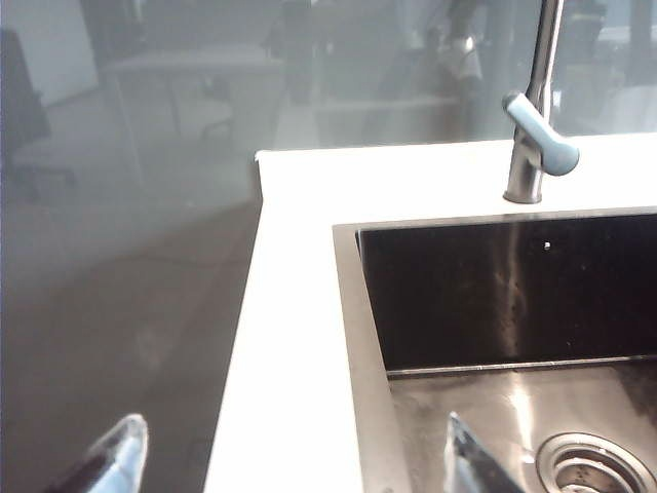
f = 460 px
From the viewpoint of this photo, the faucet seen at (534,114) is 47.5cm away.
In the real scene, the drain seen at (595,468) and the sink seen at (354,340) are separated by 33.0cm, point to point.
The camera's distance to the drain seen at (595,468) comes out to 48.1cm.
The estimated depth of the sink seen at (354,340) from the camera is 34.2cm.
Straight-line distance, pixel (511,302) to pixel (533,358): 9.5cm.
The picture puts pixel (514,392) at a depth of 57.0cm.
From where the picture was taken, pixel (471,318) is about 57.2cm away.
